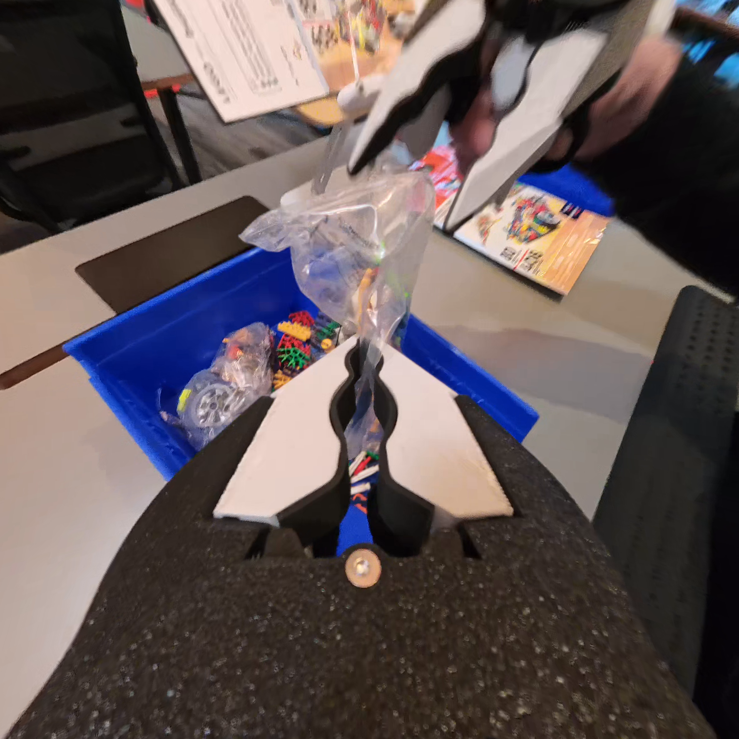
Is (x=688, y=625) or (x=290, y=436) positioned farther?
(x=688, y=625)

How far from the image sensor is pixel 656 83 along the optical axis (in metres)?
0.195

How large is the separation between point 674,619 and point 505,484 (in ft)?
1.137

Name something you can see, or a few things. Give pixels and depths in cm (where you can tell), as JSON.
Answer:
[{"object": "wheel", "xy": [224, 383], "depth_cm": 26.5}, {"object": "clear plastic bag", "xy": [348, 239]}, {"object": "colourful booklet", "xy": [532, 239], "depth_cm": 50.7}, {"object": "blue bin", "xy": [180, 320], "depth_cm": 26.5}]

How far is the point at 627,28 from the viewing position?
13.7 cm

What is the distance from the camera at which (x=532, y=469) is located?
72mm

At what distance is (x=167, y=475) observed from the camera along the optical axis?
0.183m

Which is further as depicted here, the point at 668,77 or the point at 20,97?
the point at 20,97

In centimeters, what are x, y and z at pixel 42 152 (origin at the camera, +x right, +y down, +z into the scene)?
(-95.6, -63.2, 90.5)

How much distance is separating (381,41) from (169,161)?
1.217 m

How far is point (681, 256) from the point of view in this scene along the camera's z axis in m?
0.270

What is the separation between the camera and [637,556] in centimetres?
28.1

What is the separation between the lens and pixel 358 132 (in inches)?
24.66

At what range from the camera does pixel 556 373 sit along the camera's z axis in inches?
15.70

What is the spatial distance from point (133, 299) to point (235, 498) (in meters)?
0.396

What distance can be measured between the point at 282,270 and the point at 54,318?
25.2cm

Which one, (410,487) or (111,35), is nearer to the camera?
(410,487)

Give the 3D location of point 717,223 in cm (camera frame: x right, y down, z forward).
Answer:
(26.4, -11.1, 23.5)
